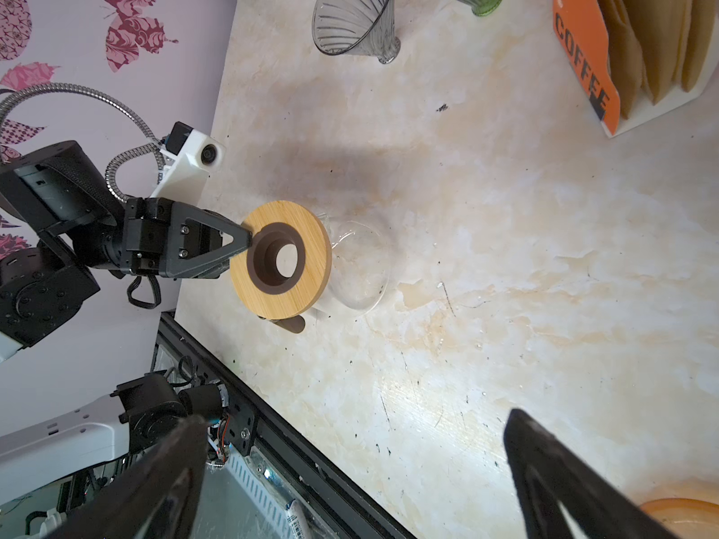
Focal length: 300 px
[request] For this image, determine the depth of the surface at column 517, row 264. [centimetres]
[reply] 27.3cm
[request] Need depth of the surface at column 623, row 456 from the camera. [centimetres]
[reply] 22.6cm
[request] I need the actual distance from the surface at column 73, row 376 to the surface at column 508, row 433, not the on-screen one. [centimetres]
[reply] 84.8cm
[request] Would you say the surface at column 508, row 433 or the surface at column 143, row 106 is farther from the camera?
[reply] the surface at column 143, row 106
[request] What's the z-distance of the surface at column 73, row 376 from the camera (centimetres)?
[reply] 62.8cm
[request] What distance is the surface at column 86, row 342 from the camera at (centimetres)?
[reply] 63.0cm
[request] From where this photo was taken, how far away is the surface at column 566, row 457 (centimetres)?
[reply] 7.4cm
